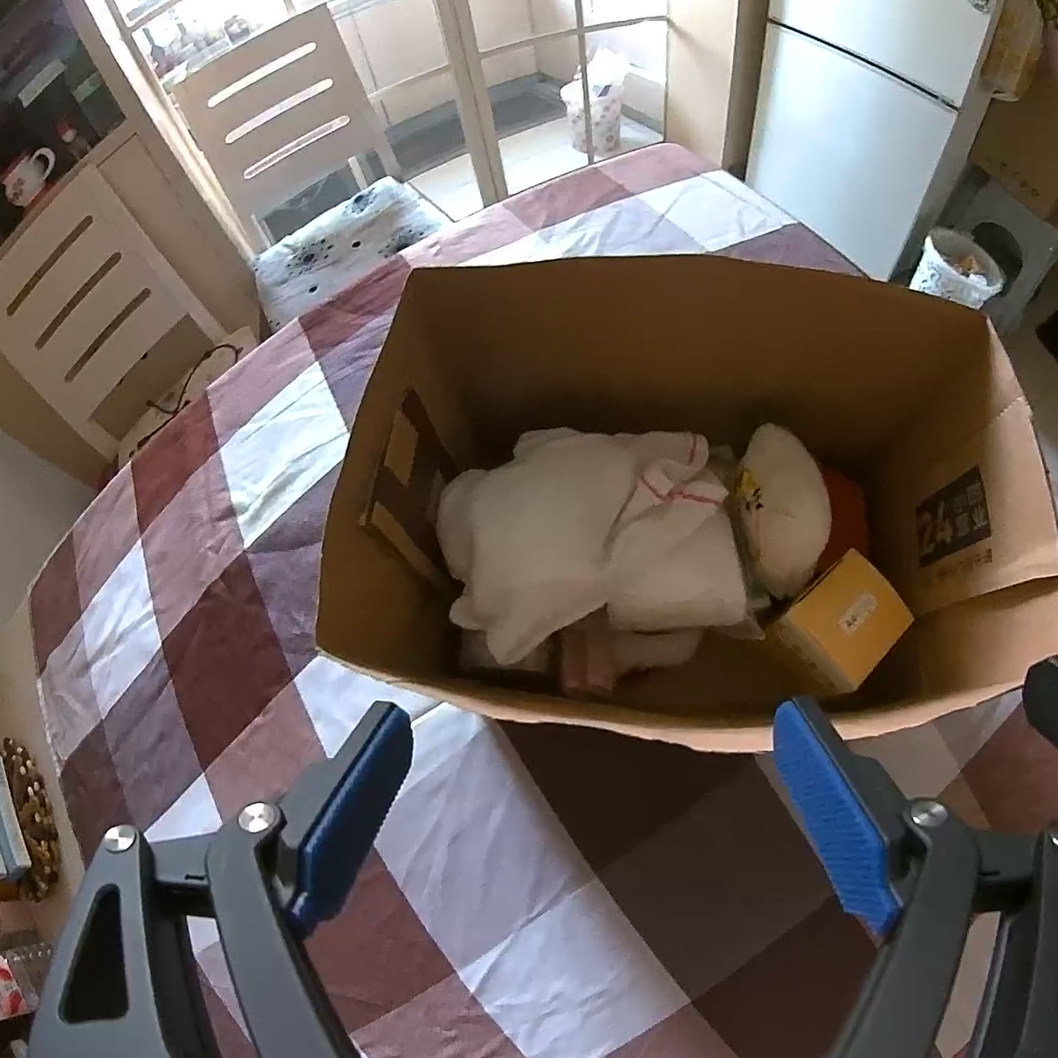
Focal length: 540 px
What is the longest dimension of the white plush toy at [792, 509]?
7.3 cm.
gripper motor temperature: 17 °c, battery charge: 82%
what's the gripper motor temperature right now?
17 °c
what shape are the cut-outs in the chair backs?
long, rounded slots
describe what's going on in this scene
a gripper with blue pads is held over a table with a checked cloth, facing an open cardboard box that has white fabric, a small yellow box and a few other things inside. around the table are pale slatted chairs, a white fridge and glass-paned doors letting in bright light.
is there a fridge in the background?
yes, there is
